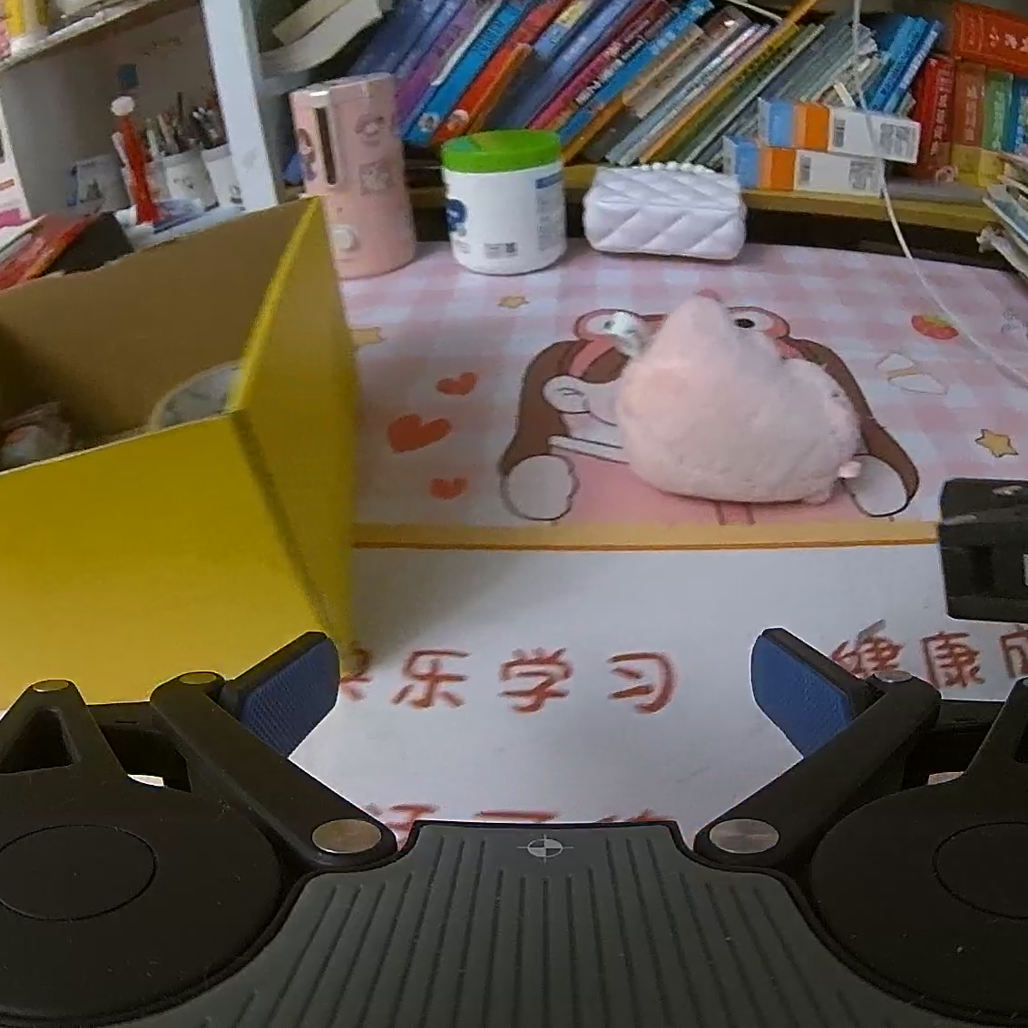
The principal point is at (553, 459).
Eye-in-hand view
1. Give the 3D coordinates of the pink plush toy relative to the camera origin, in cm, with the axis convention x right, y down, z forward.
(6.9, -2.4, 25.4)
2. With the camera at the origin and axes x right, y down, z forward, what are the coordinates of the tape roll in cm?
(-18.8, -4.3, 33.0)
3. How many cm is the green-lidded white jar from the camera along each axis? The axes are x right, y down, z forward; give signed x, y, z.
(-3.1, -19.4, 45.9)
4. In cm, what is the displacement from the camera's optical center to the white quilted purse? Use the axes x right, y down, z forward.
(8.6, -19.7, 47.1)
